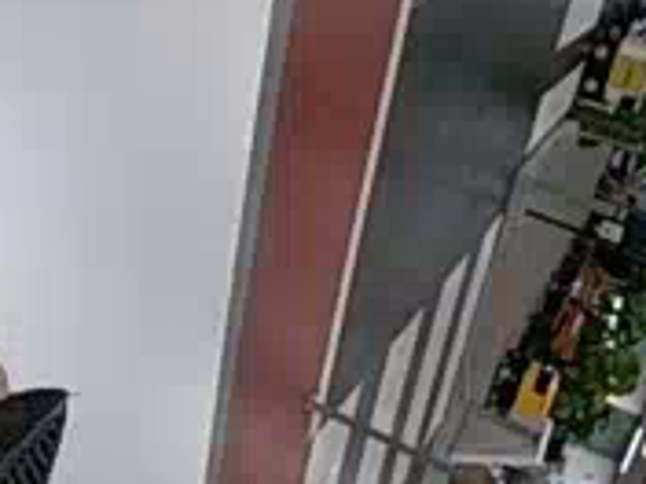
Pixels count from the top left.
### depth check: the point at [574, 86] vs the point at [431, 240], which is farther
the point at [574, 86]

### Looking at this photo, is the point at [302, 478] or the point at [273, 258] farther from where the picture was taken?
the point at [302, 478]

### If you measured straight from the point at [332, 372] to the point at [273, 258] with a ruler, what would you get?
128 cm

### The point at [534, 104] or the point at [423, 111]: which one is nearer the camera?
the point at [423, 111]

